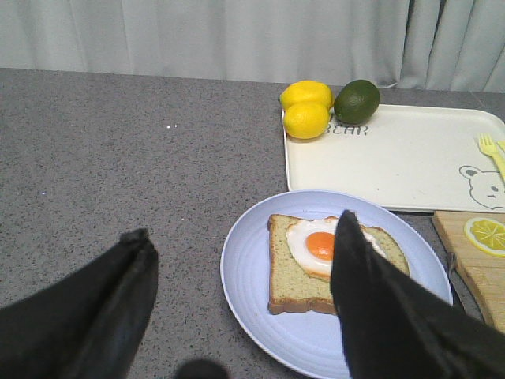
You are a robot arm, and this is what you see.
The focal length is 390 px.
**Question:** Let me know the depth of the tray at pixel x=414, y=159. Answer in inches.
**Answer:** 22.9 inches.

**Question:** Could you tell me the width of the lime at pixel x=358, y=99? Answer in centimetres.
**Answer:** 6.2 centimetres.

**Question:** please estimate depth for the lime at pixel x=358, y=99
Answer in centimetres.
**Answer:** 61.6 centimetres.

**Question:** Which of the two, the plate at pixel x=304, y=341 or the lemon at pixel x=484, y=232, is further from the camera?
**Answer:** The lemon.

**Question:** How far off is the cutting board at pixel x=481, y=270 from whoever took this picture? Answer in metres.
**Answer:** 0.409 metres.

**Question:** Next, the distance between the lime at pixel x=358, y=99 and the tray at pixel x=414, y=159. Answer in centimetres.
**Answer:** 12.7 centimetres.

